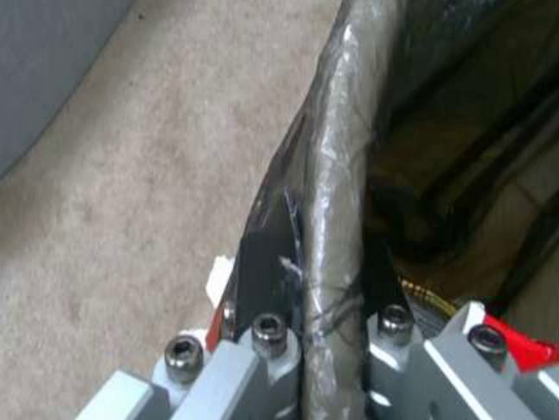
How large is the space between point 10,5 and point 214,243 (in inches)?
13.89

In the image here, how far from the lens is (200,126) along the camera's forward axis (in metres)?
0.637

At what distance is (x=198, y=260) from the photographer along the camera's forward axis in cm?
54.4

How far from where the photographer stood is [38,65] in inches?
23.49

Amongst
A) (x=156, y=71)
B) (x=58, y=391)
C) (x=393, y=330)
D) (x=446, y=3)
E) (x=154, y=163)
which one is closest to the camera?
(x=393, y=330)

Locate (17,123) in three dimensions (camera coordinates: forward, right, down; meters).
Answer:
(0.601, -0.391, -0.097)

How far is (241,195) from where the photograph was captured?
1.903ft

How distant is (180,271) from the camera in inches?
21.21

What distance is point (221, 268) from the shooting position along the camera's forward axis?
518 millimetres

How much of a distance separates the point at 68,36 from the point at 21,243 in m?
0.249

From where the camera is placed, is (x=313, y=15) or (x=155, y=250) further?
(x=313, y=15)

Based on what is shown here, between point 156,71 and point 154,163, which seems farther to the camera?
point 156,71

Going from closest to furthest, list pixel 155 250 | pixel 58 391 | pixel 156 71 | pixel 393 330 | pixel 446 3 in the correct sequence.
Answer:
pixel 393 330 < pixel 446 3 < pixel 58 391 < pixel 155 250 < pixel 156 71

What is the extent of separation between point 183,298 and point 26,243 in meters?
0.247

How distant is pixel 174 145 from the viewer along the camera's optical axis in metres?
0.625

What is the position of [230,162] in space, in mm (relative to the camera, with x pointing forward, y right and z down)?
(606, -70, -50)

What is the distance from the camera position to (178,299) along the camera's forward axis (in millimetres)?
523

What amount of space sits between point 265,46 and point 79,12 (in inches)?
11.61

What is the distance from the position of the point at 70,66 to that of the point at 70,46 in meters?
0.028

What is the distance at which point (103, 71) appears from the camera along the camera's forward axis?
0.699 m

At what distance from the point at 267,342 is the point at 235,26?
68.0 cm

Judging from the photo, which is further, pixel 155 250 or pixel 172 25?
pixel 172 25

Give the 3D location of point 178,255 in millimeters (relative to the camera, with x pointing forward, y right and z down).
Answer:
(550, -134, 46)
